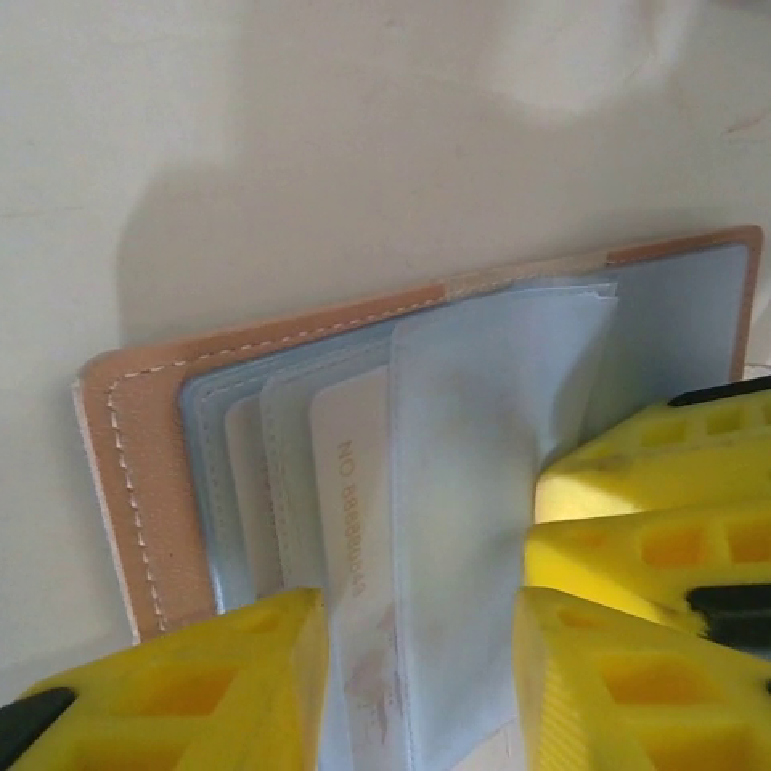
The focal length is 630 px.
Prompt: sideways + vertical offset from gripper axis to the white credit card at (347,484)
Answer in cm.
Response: Left: 1.2 centimeters / up: 1.3 centimeters

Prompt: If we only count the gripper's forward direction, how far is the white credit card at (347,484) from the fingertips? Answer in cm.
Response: 1.6 centimeters

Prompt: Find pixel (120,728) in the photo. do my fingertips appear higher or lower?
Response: Higher

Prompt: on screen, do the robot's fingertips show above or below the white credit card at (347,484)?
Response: Below

